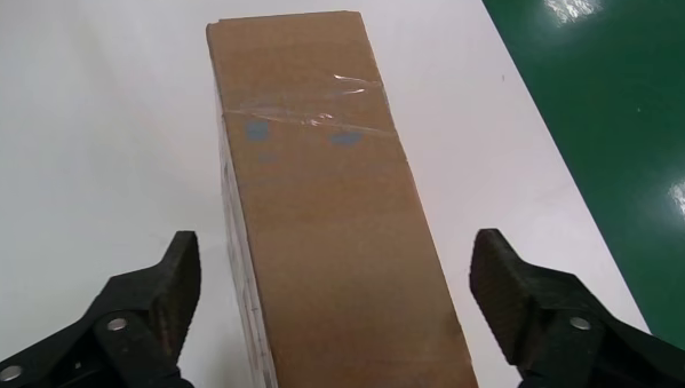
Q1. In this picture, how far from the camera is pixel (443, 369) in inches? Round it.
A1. 5 inches

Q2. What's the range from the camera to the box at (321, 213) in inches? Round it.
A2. 6 inches

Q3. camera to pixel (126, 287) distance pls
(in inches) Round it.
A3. 5 inches

